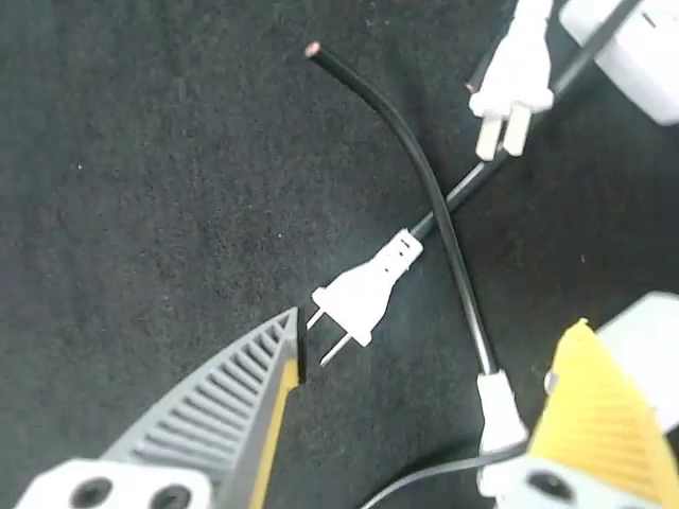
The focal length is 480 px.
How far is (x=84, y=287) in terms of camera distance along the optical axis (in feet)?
0.575

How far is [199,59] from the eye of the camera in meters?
0.163

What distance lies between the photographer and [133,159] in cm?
16.8

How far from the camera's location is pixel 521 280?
0.537 ft

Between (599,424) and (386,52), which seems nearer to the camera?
(599,424)

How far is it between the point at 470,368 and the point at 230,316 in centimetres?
8.6

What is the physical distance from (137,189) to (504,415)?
14.8 cm

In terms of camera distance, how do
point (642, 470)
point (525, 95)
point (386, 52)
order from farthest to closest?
point (386, 52) > point (525, 95) > point (642, 470)

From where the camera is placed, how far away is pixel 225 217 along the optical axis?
16.8 centimetres

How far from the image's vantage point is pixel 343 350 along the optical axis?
0.171 meters

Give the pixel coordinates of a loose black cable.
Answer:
[424,181]

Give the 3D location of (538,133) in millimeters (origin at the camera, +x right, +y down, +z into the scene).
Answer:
(68, -38, 158)

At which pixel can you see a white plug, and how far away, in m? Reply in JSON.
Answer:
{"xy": [354, 302], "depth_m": 0.156}

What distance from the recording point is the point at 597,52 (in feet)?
0.456

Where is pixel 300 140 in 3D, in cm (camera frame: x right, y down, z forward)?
(-0.9, -3.7, 16.3)

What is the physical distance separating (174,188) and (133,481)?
0.376ft

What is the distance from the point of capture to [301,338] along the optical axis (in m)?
0.120

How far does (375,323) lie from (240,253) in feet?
0.173
